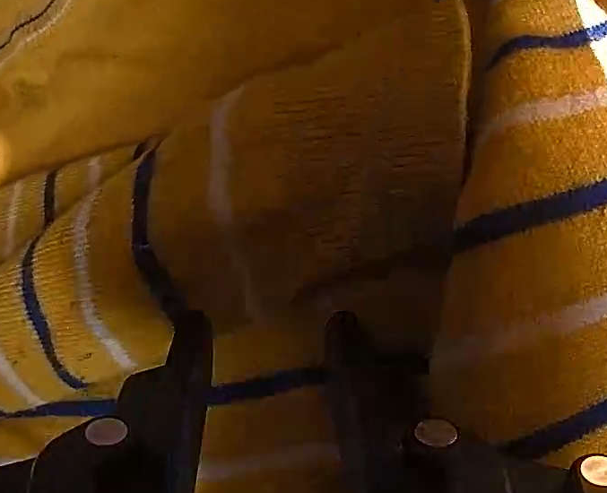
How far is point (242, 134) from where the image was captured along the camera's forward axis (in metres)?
0.121

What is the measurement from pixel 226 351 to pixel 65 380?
1.95 inches

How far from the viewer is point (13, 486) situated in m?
0.071

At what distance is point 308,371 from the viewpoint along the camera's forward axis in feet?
0.426

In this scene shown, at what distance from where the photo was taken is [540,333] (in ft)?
0.313

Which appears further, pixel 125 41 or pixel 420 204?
pixel 125 41

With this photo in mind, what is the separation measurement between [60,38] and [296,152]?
15.4 centimetres

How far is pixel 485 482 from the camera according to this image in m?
0.071

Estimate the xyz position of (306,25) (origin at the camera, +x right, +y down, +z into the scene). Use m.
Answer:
(0.001, -0.068, 0.162)

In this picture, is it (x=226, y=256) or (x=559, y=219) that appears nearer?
(x=559, y=219)

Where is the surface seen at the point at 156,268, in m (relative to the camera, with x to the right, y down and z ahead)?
(-0.035, 0.006, 0.128)

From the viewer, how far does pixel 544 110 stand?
10.2 centimetres

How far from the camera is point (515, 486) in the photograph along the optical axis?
75 mm

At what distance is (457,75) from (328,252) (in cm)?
4.7

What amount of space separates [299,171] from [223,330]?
4.5cm

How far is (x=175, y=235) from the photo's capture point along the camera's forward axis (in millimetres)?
125

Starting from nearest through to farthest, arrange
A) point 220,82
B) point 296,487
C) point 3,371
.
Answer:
point 296,487 → point 3,371 → point 220,82

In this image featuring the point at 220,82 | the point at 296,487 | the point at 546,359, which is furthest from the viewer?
the point at 220,82

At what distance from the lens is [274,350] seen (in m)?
0.134

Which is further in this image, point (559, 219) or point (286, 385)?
point (286, 385)

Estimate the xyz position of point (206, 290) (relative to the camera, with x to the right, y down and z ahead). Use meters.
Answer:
(-0.023, 0.011, 0.128)

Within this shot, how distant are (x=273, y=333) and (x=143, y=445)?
0.059 metres
